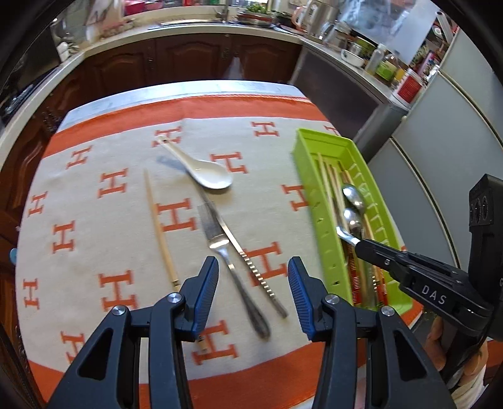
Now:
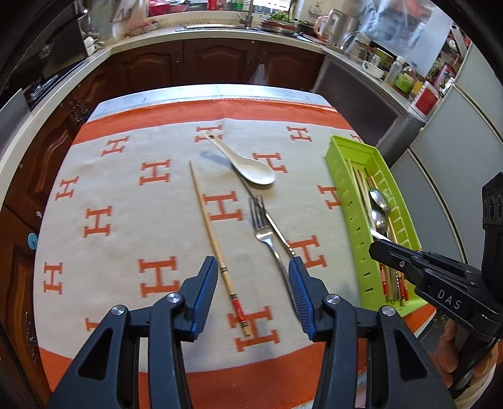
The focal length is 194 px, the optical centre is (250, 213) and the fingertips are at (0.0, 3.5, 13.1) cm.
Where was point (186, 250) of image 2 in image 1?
[141, 263]
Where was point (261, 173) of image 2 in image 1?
[217, 176]
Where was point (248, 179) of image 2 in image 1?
[202, 184]
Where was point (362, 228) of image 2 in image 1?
[329, 232]
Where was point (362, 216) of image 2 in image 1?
[329, 218]
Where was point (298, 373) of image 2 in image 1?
[260, 386]
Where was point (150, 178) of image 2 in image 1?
[108, 190]
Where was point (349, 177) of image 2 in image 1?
[316, 176]
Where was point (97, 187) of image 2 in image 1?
[62, 201]
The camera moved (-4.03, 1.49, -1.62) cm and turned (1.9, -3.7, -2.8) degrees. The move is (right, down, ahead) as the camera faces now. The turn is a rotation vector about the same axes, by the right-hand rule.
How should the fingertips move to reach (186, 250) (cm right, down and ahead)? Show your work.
Match in image 1: (141, 263)
Lens distortion: too large to triangulate
Depth by eye: about 20.6 cm
Right of the camera: about -7.2 cm
Down from the camera: about 4.1 cm
From the fingertips = (right, down, depth) - fingertips = (-7.2, 4.1, 20.6) - (0.0, 3.5, 13.1) = (-7.2, 0.6, 7.5) cm
Between the fingers? no
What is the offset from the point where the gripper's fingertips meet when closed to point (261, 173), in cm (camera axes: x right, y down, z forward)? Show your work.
Match in image 1: (217, 176)
Lens distortion: small
With the camera's turn undone = (217, 176) rotated by (-1.9, 3.7, 2.8) degrees = (232, 182)
Shift in x = 232 - 261 = -29 px
Pixels from centre = 232 - 250 = -18 px
Depth = (focal length * move right - pixels from centre * move ahead) / shift = (194 * (-4.03) - (-18) * (-1.62)) / (-29) = (-781.82 - 29.16) / (-29) = -810.98 / (-29) = 28.0 cm
Right of the camera = (x - centre x) * depth / focal length = (261 - 250) * 28.0 / 194 = 1.6 cm
Down from the camera = (y - centre y) * depth / focal length = (173 - 213) * 28.0 / 194 = -5.8 cm
From the fingertips = (right, down, depth) - fingertips = (1.6, -5.8, 28.0) - (0.0, 3.5, 13.1) = (1.6, -9.3, 14.9) cm
Between the fingers? no
